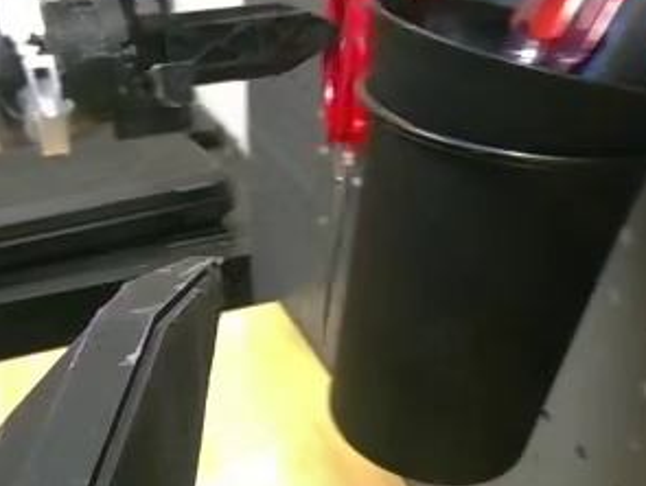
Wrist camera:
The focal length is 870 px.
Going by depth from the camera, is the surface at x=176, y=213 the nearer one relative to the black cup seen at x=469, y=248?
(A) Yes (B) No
B
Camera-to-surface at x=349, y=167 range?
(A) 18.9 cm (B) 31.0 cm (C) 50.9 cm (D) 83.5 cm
C
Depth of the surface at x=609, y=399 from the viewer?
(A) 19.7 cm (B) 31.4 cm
B
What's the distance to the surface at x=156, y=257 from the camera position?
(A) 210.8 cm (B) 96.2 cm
B
